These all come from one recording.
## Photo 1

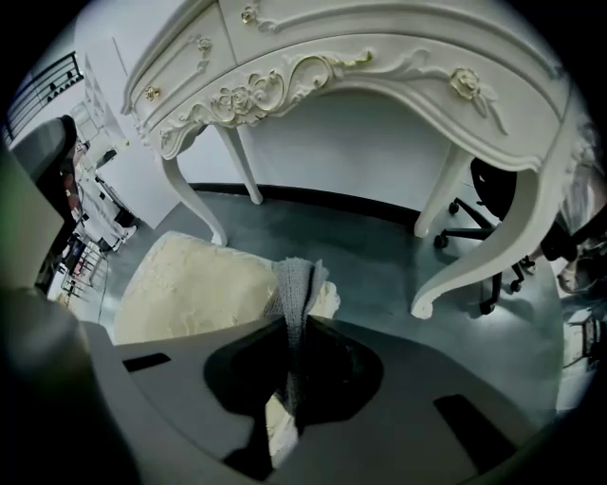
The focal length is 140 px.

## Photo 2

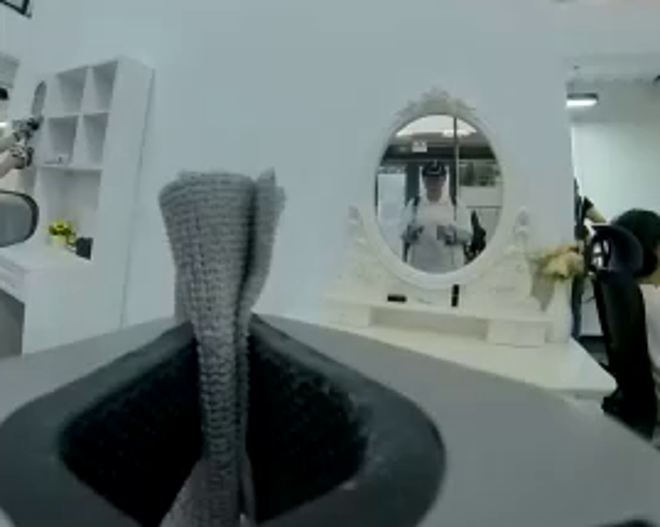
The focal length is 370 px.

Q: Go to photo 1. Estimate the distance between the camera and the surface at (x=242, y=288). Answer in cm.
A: 13.0
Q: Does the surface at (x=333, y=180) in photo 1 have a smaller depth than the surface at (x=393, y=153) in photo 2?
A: Yep.
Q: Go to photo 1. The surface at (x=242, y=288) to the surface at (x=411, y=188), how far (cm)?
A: 70.2
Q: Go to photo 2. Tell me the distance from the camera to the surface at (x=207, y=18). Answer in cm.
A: 157.5
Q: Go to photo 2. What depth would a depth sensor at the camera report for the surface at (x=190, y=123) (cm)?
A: 164.5
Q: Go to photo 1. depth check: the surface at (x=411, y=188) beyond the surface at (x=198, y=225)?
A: Nope.
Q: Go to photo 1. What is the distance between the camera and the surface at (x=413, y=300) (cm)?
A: 45.1
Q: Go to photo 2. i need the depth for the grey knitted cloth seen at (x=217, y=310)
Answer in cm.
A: 10.3
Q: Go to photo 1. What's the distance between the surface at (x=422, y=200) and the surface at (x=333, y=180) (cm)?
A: 42.3
